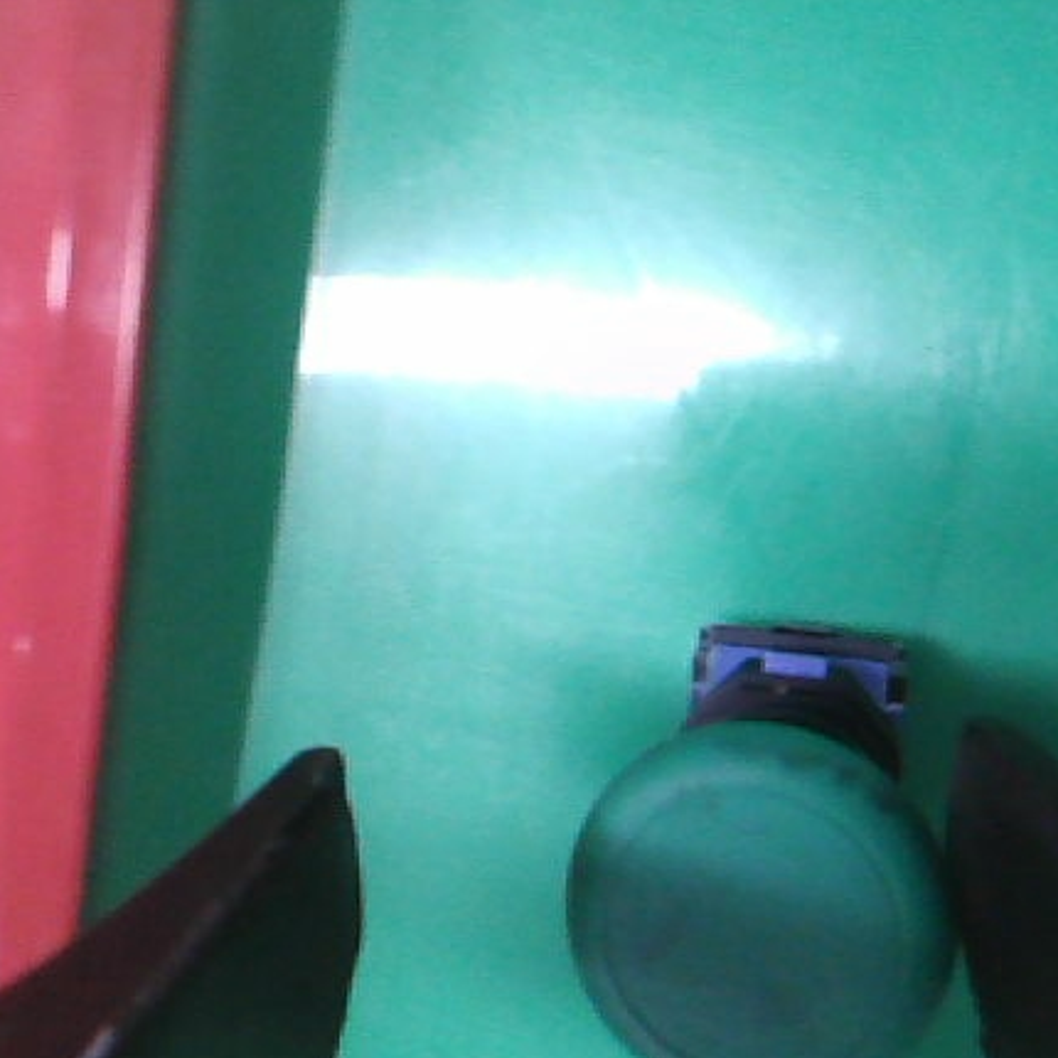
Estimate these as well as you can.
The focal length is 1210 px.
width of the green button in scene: 3.4 cm
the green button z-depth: 10.8 cm
